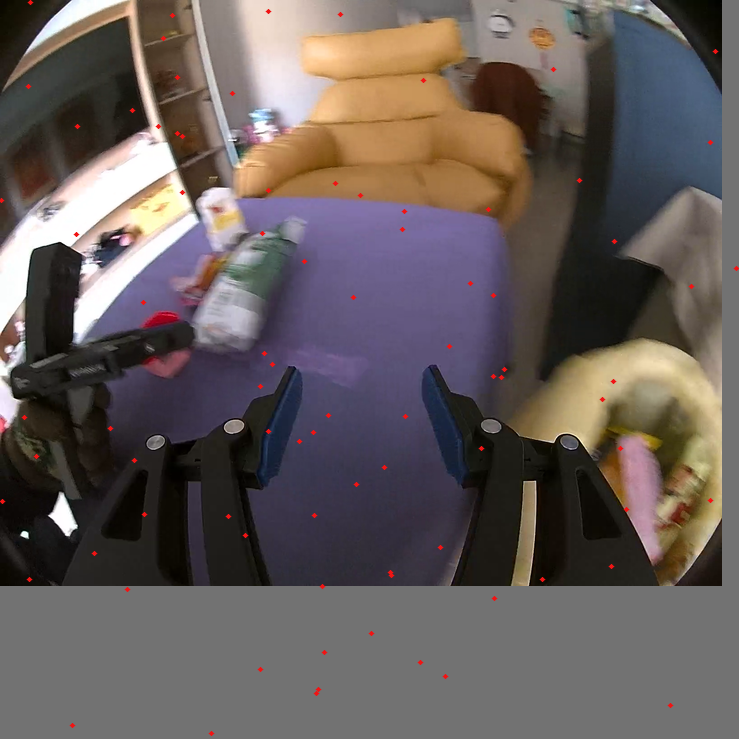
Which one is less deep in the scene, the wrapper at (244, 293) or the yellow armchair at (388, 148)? The wrapper.
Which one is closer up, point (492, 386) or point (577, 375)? Point (577, 375).
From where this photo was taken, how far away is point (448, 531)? 12.2 centimeters.
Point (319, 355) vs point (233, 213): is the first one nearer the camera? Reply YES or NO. YES.
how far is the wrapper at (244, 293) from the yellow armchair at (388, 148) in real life 80.5 centimeters.
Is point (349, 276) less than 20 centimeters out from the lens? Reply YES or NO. NO.
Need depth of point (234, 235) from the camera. 38.2 centimeters.
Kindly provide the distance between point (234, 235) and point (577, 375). 44.2 centimeters.
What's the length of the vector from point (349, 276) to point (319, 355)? 10.1 centimeters.
